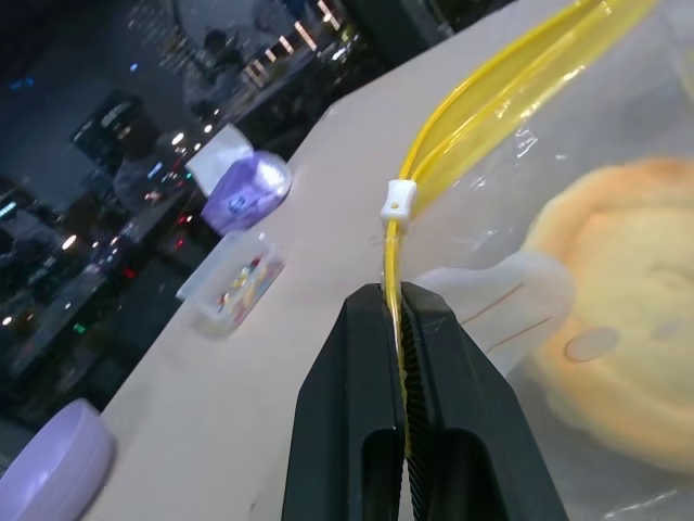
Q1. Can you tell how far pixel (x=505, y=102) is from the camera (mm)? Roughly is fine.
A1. 124

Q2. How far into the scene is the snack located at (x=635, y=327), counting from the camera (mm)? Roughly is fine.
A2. 130

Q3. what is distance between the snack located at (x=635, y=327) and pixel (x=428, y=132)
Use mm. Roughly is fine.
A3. 88

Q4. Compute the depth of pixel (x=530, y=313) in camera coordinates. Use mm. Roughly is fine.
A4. 139

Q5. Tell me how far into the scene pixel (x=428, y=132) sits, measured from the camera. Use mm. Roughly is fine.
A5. 116

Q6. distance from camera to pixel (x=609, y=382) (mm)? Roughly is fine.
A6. 121

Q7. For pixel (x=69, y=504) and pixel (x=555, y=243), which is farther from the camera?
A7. pixel (x=69, y=504)

